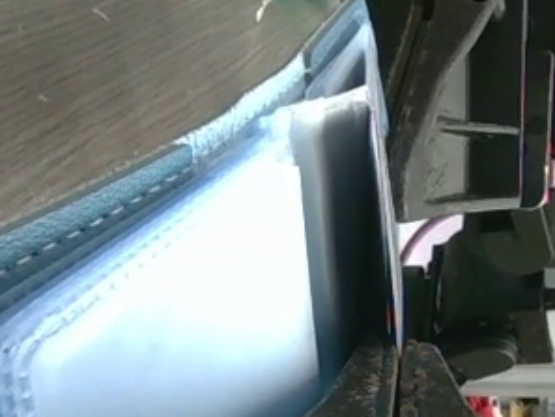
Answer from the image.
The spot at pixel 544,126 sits 24.6 cm from the camera.
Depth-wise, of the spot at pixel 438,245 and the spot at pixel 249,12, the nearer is the spot at pixel 249,12.
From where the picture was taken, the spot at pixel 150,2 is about 33.4 cm away.
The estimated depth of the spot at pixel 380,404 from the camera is 10.3 cm.
